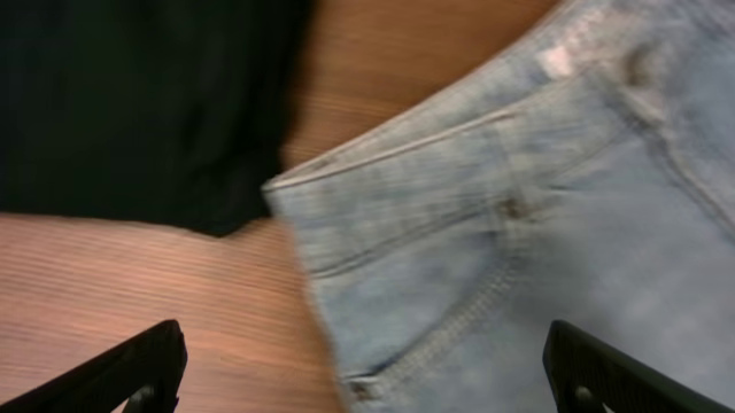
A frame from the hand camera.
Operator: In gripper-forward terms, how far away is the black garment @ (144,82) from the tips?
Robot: 6.8 centimetres
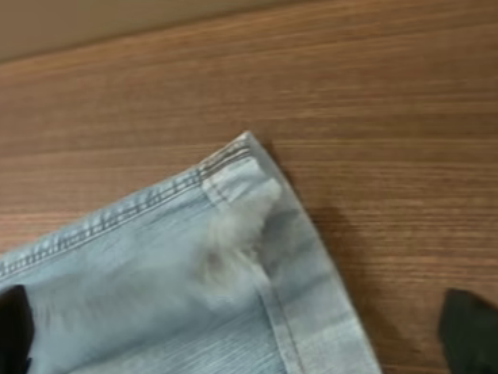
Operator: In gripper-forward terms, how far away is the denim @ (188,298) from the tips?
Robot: 9.8 centimetres
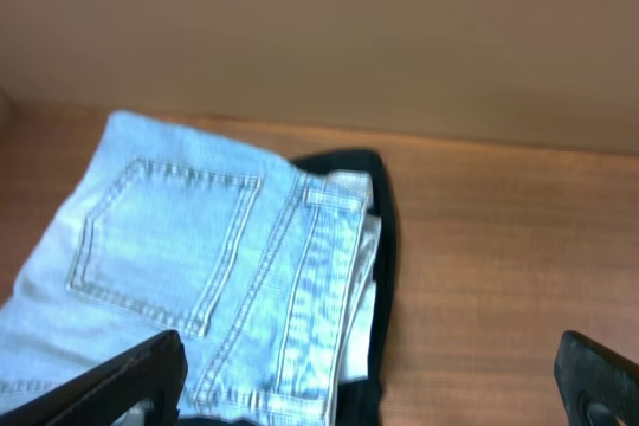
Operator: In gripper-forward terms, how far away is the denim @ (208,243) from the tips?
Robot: 18.8 centimetres
